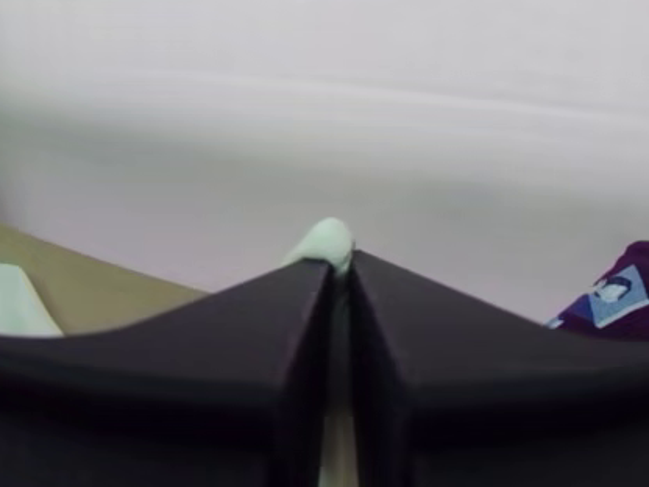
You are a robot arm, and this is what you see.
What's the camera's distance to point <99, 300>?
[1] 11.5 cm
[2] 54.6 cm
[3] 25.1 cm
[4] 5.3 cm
2
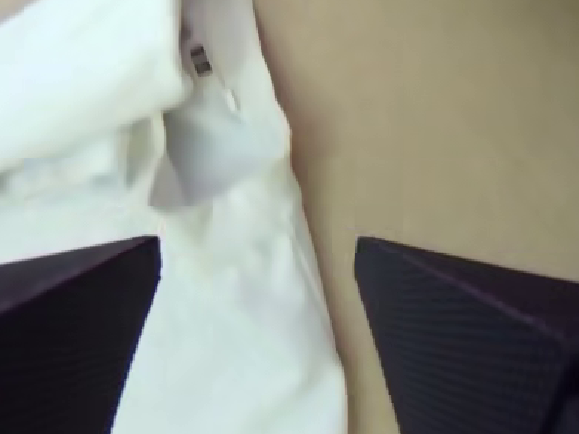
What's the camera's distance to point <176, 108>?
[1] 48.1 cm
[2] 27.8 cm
2
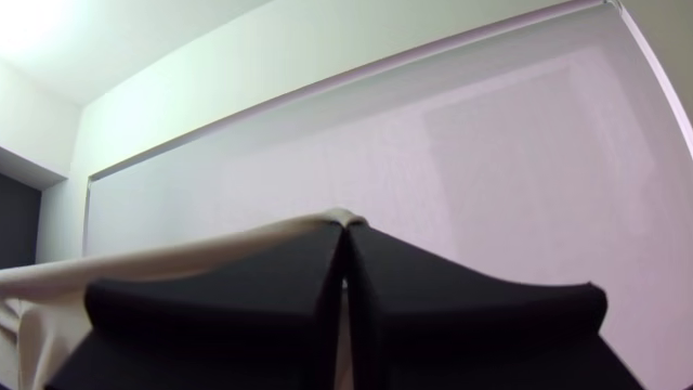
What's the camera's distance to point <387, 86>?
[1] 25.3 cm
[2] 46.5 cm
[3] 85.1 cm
3
